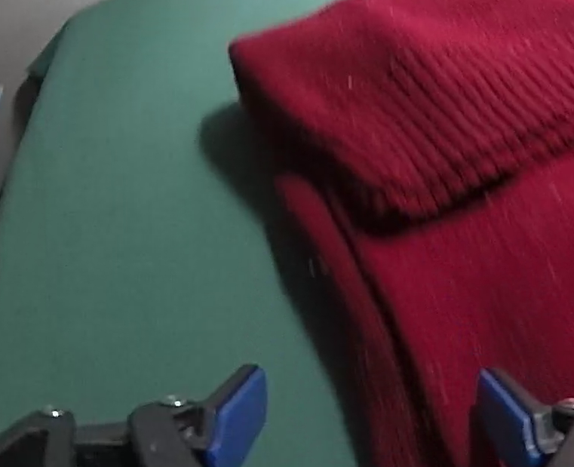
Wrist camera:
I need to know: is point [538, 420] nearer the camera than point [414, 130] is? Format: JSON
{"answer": true}
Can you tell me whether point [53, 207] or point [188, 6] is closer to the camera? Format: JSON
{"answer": "point [53, 207]"}
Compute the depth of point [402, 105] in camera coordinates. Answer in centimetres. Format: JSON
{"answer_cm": 24.1}
